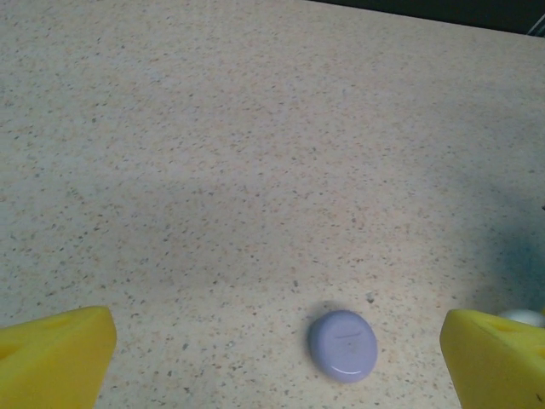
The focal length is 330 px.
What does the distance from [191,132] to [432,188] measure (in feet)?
0.83

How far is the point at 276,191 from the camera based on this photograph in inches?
12.08

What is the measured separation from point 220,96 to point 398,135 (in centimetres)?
20.3

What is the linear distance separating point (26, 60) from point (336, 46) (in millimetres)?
350

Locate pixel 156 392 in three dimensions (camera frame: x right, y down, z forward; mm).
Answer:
(-76, 123, 215)

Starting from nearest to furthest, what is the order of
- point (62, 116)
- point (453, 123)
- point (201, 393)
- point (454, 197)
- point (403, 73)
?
1. point (201, 393)
2. point (62, 116)
3. point (454, 197)
4. point (453, 123)
5. point (403, 73)

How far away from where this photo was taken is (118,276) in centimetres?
24.4

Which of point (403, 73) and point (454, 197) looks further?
point (403, 73)

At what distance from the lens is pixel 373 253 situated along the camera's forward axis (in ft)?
0.97

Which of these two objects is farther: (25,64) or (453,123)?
(453,123)

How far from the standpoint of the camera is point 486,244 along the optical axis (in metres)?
0.33

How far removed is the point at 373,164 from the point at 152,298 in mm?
247

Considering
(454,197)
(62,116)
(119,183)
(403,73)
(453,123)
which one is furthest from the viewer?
(403,73)

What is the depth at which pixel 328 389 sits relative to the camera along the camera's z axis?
0.24 m

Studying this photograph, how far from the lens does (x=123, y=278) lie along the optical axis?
0.801 ft

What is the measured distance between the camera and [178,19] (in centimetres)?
39.5

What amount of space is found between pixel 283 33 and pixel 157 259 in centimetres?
32.6

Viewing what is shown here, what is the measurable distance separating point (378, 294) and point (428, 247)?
0.248 feet

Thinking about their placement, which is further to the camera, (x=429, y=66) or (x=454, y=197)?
(x=429, y=66)

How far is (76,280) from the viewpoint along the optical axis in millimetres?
237

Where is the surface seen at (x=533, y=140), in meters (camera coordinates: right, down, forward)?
(0.337, -0.082, 0.424)

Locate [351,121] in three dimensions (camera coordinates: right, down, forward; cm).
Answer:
(8.8, -9.3, 37.1)

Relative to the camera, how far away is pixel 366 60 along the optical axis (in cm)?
43.2
